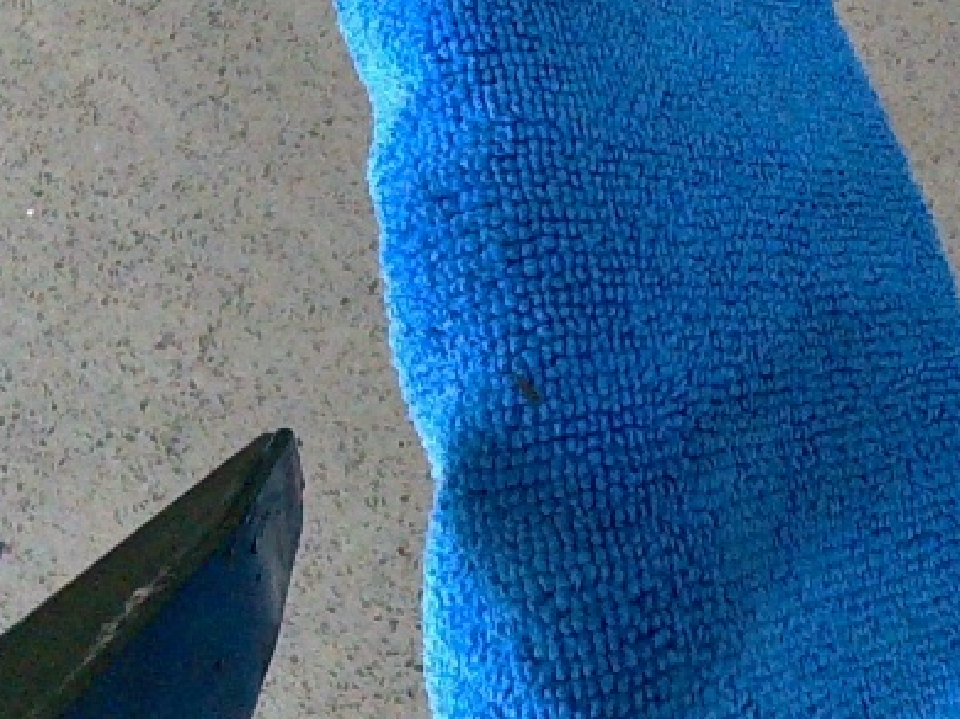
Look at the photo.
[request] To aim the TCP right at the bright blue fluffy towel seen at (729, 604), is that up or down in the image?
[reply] Down
